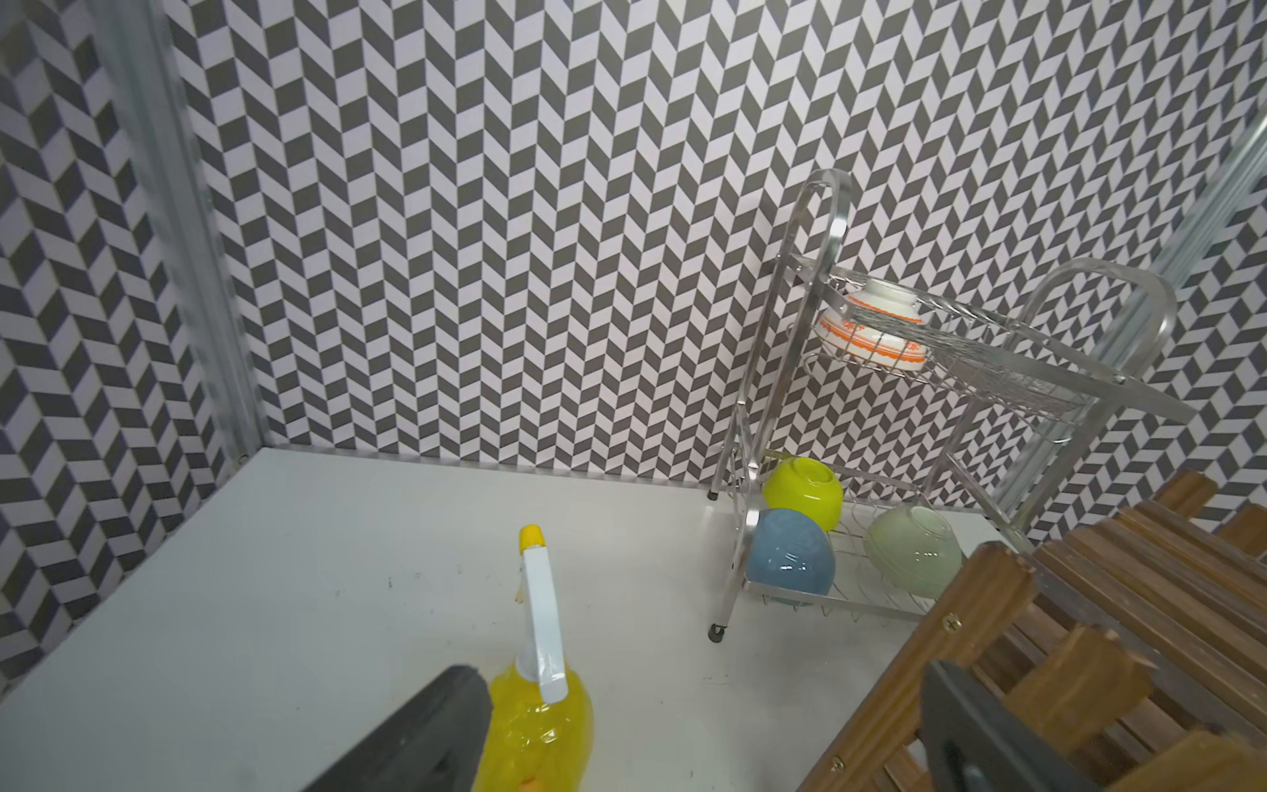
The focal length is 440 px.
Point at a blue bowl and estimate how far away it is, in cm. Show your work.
Position in the image: (789, 559)
Opposite edges: (786, 587), (803, 515)
Span in the image = √((803 − 786)² + (587 − 515)²) = 74 px
Physical span ≈ 7.8 cm
Depth = focal length × physical span / span in the image = 440 × 7.8 / 74 = 46.4 cm
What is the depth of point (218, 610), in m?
0.378
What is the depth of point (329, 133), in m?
0.418
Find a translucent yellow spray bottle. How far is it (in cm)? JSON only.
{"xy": [538, 744], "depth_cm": 27.9}
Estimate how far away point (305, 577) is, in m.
0.420
